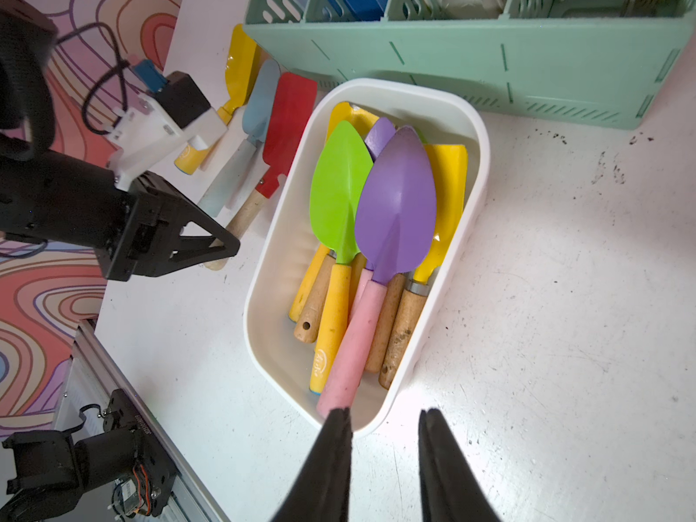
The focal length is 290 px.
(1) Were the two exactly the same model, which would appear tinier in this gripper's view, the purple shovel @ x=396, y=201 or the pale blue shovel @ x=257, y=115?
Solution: The pale blue shovel.
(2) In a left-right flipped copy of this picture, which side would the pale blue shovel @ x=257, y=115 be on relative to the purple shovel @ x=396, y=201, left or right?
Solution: Right.
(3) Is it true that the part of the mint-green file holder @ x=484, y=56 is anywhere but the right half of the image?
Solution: No.
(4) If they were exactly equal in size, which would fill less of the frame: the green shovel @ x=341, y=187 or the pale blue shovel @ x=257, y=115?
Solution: The pale blue shovel.
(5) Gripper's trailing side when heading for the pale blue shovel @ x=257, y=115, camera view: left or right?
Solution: Right.
